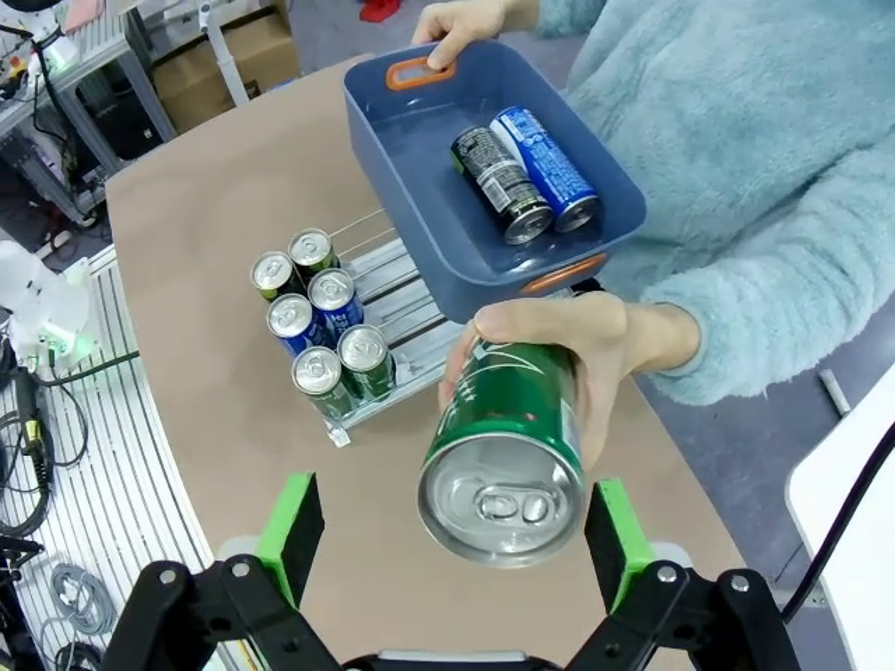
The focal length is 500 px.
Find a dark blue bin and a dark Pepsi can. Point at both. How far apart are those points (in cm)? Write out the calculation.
Dark blue bin: at (406, 119), depth ≈ 52.1 cm
Dark Pepsi can: at (330, 292), depth ≈ 53.7 cm
Difference in the image plane ≈ 21.0 cm
Depth difference = 53.7 − 52.1 = 1.6 cm
Straight-line distance = √(difference in the image plane² + depth difference²) = √(21.0² + 1.6²) = 21.1 cm
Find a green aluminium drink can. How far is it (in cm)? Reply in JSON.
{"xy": [501, 481], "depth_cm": 17.2}
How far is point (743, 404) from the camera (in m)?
1.566
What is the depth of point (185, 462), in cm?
60.6
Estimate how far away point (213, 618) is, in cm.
8.9
